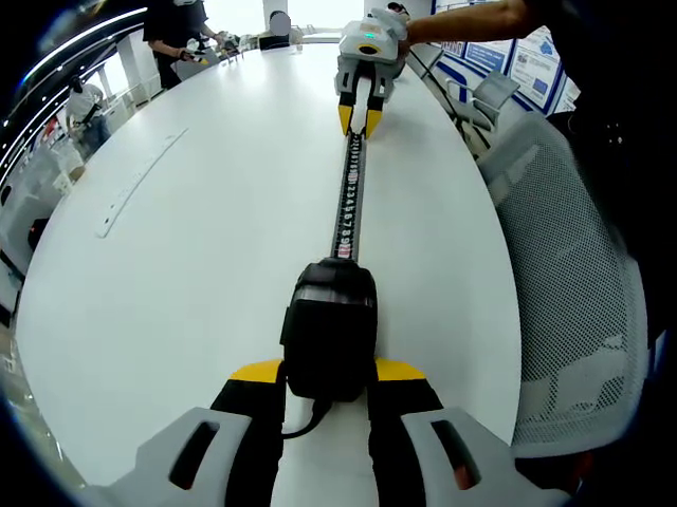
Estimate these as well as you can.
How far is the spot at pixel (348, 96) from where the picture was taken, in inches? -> 10.3 inches
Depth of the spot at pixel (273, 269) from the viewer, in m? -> 0.201 meters
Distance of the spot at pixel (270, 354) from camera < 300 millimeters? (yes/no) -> yes
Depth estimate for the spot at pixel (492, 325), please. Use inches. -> 7.1 inches
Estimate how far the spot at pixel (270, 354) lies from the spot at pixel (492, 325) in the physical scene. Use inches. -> 8.5 inches
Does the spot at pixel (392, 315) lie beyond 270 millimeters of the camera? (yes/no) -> no
